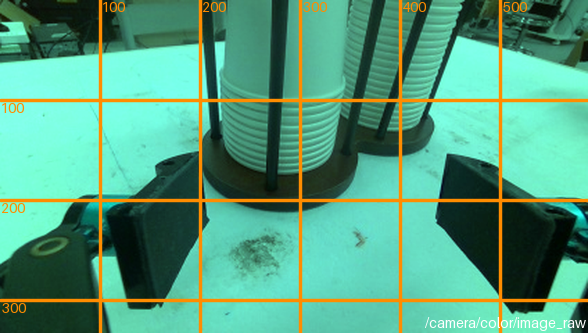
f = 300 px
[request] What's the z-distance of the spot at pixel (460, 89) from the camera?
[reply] About 37.2 centimeters
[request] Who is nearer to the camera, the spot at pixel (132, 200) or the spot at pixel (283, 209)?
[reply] The spot at pixel (132, 200)
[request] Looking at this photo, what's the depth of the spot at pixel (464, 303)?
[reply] About 13.9 centimeters
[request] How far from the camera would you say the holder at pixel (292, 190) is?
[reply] About 17.3 centimeters
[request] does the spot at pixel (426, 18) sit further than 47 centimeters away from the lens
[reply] No
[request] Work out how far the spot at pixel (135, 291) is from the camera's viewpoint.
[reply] About 7.1 centimeters
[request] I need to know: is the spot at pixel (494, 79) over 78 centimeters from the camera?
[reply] No
